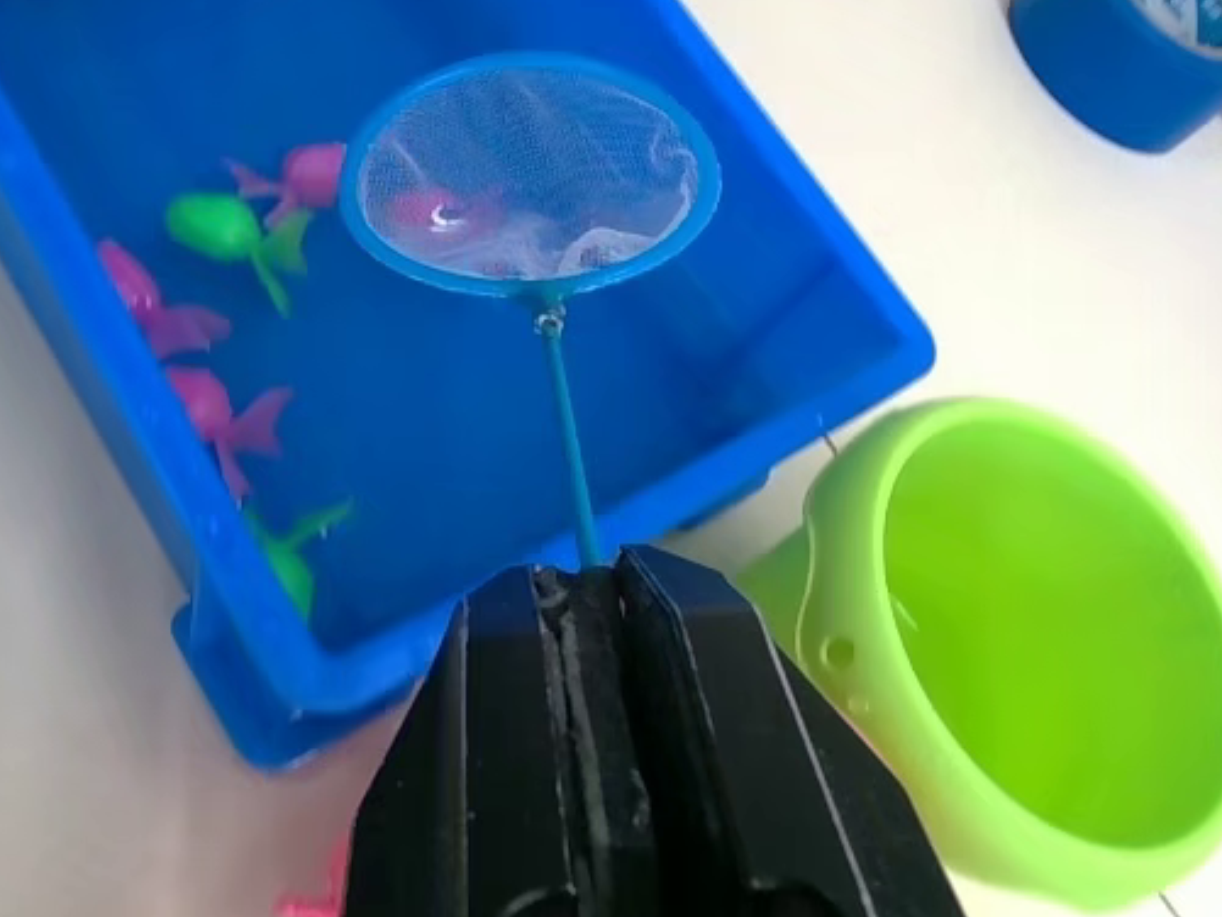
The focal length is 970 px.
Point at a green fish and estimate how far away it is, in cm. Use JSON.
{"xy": [218, 225], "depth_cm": 24.7}
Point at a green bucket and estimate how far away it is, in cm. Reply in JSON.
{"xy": [1047, 554], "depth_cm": 25.2}
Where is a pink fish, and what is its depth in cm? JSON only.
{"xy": [174, 328], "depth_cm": 24.3}
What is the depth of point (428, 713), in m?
0.067
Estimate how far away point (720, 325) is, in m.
0.290
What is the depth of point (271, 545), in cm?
22.9
